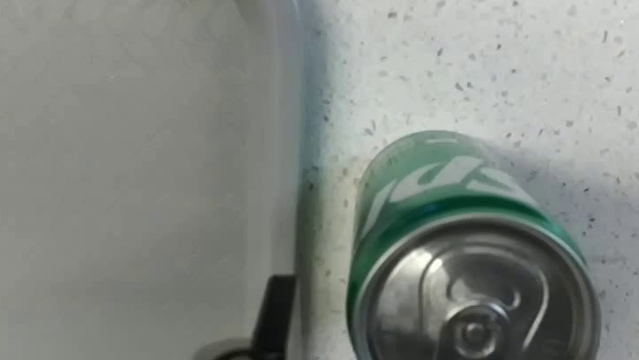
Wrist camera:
> Estimate the camera's range to point (30, 201). Measure in inches. Reply in plain English.
Roughly 9.8 inches from the viewpoint.
> Depth estimate for point (467, 266), please. Measure in inches. Reply in plain English.
About 5.3 inches from the camera.
> Range to point (12, 198) (inches)? Reply in plain English.
That's 9.8 inches.
> What's the z-distance of point (481, 167) from the camera (inches)? Reply in plain English.
6.6 inches from the camera.
> Point (208, 211) and point (273, 18): which one is nearer to the camera? Reply in plain English.
Point (273, 18) is closest.
> Estimate depth: point (82, 318). Measure in inches. Reply in plain English.
Roughly 10.2 inches from the viewpoint.
> Please give distance of point (481, 167) from point (82, 318). Measure in inches. Reply in plain English.
They're about 6.8 inches apart.
